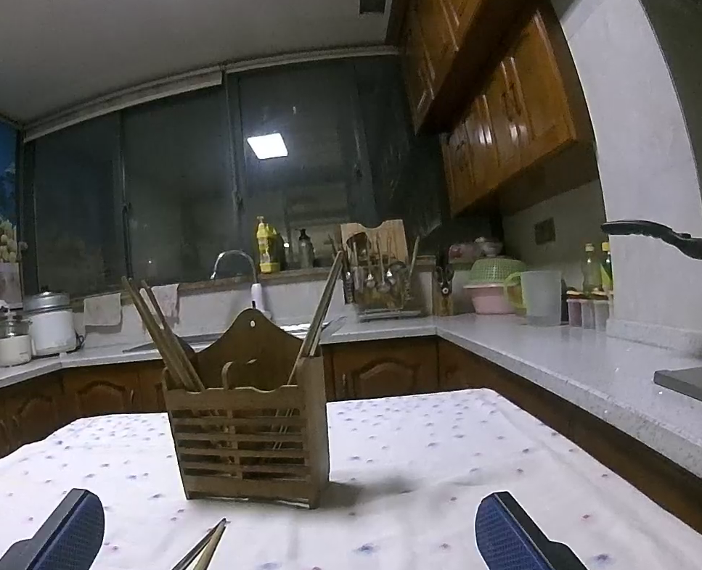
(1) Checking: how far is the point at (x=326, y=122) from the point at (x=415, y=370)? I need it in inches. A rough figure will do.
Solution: 60 inches
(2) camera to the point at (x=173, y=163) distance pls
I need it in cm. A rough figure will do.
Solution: 229 centimeters
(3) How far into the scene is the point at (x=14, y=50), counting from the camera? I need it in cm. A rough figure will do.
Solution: 156 centimeters
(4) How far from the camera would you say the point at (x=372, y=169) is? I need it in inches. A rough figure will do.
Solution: 90 inches
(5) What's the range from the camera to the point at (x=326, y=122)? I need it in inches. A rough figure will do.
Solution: 92 inches
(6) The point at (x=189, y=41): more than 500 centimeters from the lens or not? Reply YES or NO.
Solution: NO
